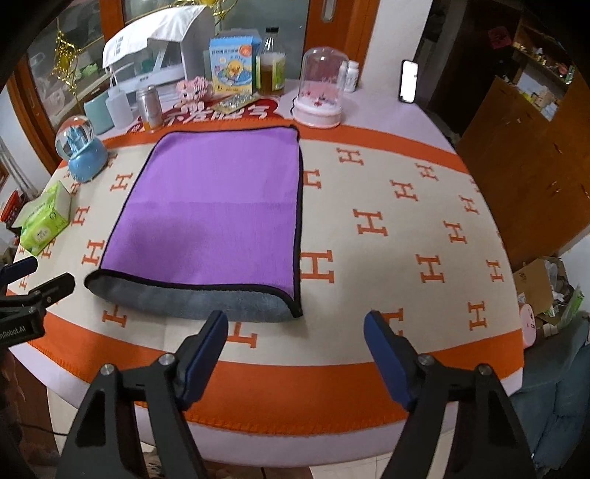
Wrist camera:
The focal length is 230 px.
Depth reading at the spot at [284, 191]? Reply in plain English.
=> Roughly 32.1 centimeters from the viewpoint.
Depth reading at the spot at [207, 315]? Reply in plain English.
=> Roughly 22.8 centimeters from the viewpoint.
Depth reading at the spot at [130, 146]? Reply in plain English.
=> Roughly 36.7 centimeters from the viewpoint.
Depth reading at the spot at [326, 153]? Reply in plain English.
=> Roughly 37.8 centimeters from the viewpoint.
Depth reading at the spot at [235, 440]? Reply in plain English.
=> Roughly 17.4 centimeters from the viewpoint.
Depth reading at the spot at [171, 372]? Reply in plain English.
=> Roughly 6.9 centimeters from the viewpoint.
